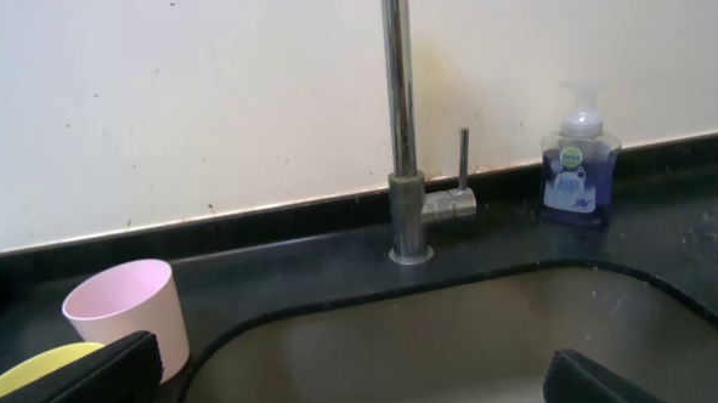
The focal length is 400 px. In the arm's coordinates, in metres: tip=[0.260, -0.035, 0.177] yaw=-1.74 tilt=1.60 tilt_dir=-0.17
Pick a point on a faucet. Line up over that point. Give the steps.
Faucet: pixel (399, 134)
Spot straight below the gripper: below the picture
Error right in the picture: about 0.033 m
Error up in the picture: about 0.319 m
Picture right, in the arm's axes = (cos(yaw), sin(yaw)) = (cos(-1.74), sin(-1.74)) = (-0.168, -0.986)
Picture up, in the arm's axes = (-sin(yaw), cos(yaw)) = (0.986, -0.168)
Move = error right * picture right + error up * picture up = 0.033 * (-0.168, -0.986) + 0.319 * (0.986, -0.168) = (0.309, -0.086) m
New position = tip + move = (0.260, -0.035) + (0.309, -0.086) = (0.569, -0.121) m
Distance to move = sqrt(0.309^2 + (-0.086)^2) = 0.321 m
Lined up already (within 0.02 m)? 0.321 >= 0.02, so no
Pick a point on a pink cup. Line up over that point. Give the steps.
Pink cup: pixel (130, 317)
Spot straight below the gripper: below the picture
Error right in the picture: about -0.182 m
Error up in the picture: about 0.145 m
Picture right, in the arm's axes = (cos(yaw), sin(yaw)) = (cos(-1.74), sin(-1.74)) = (-0.168, -0.986)
Picture up, in the arm's axes = (-sin(yaw), cos(yaw)) = (0.986, -0.168)
Move = error right * picture right + error up * picture up = -0.182 * (-0.168, -0.986) + 0.145 * (0.986, -0.168) = (0.174, 0.155) m
New position = tip + move = (0.260, -0.035) + (0.174, 0.155) = (0.434, 0.120) m
Distance to move = sqrt(0.174^2 + 0.155^2) = 0.233 m
Lined up already (within 0.02 m)? 0.233 >= 0.02, so no
